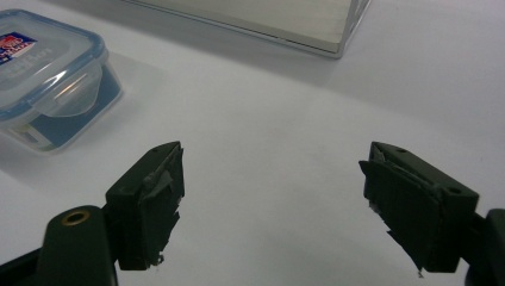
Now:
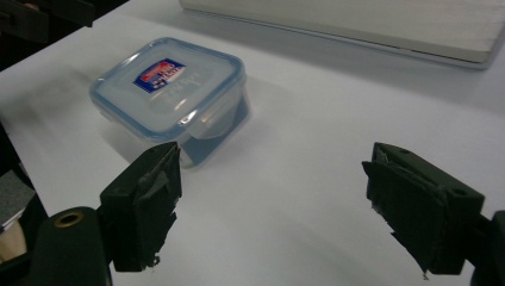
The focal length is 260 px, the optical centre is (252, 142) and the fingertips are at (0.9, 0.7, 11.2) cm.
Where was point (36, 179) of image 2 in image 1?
out of view
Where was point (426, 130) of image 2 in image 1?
[292, 110]
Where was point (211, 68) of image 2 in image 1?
[66, 44]
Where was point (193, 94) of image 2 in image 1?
[43, 70]
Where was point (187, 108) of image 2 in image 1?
[33, 84]
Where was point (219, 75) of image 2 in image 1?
[75, 51]
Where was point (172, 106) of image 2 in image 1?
[15, 82]
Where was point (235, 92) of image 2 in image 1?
[92, 69]
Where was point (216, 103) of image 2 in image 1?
[68, 79]
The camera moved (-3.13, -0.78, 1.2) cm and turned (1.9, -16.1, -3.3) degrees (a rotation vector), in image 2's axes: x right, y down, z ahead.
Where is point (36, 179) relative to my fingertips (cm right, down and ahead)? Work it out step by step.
Match in image 1: out of view, so can't triangulate
Estimated depth ≈ 24.1 cm
Right of the camera ≈ -20.2 cm
Down from the camera ≈ 3.4 cm
From the fingertips = (right, down, depth) − fingertips = (-20.2, 3.4, 24.1) − (0.9, 0.7, 11.2) = (-21.1, 2.7, 12.9) cm
Is that point where the fingertips would close? no
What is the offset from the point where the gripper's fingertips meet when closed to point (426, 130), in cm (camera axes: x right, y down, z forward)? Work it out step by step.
Match in image 1: (292, 110)
Lens distortion: small
Without the rotation = (292, 110) rotated by (-1.9, 16.1, 3.3) degrees = (374, 121)
Disparity in x = 374 − 426 = -52 px
Pixels from centre = 374 − 252 = 122 px
Depth = (focal length × move right − pixels from centre × move ahead) ÷ disparity = (260 × (-3.13) − 122 × 1.2) ÷ (-52) = (-813.8 − 146.4) ÷ (-52) = -960.2 ÷ (-52) = 18.5 cm
Right of the camera ≈ 12.6 cm
Down from the camera ≈ -0.9 cm
From the fingertips = (right, down, depth) − fingertips = (12.6, -0.9, 18.5) − (0.9, 0.7, 11.2) = (11.7, -1.6, 7.3) cm
Is that point where the fingertips would close? no
